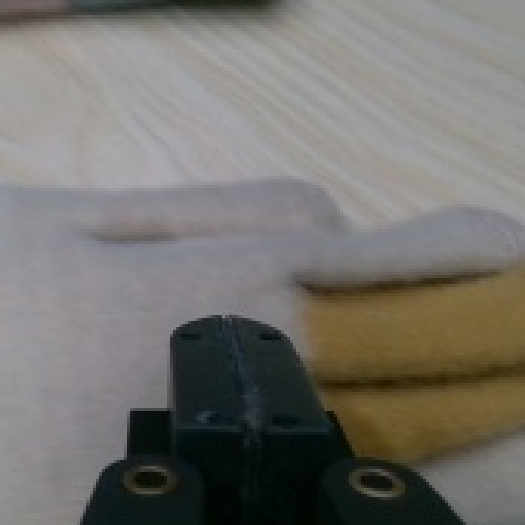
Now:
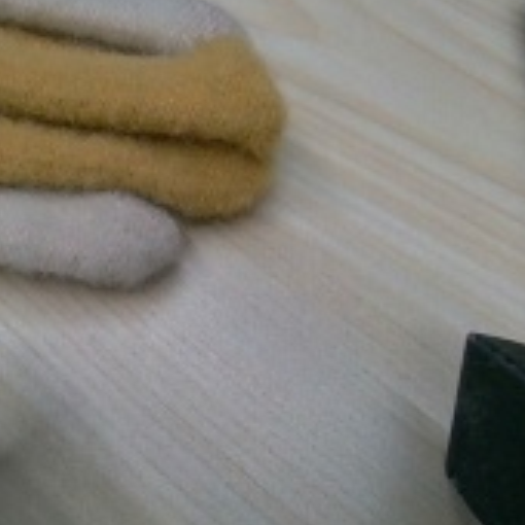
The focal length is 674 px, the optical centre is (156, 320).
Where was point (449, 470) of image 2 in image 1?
out of view
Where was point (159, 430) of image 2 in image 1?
out of view
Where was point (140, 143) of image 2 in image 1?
moved
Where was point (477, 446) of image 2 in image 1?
on the gripper
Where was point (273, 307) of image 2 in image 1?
out of view
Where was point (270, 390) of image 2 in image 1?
out of view
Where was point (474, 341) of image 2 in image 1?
on the gripper
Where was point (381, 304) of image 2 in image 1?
out of view
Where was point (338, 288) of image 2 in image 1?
out of view
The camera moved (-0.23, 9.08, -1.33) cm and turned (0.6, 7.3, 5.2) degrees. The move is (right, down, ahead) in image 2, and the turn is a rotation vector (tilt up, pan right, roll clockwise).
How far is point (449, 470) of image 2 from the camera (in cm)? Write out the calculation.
Same point in image 1: out of view, so can't triangulate
Depth by eye ≈ 10.2 cm
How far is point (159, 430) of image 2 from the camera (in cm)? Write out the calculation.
Same point in image 1: out of view, so can't triangulate
Depth by eye ≈ 10.7 cm
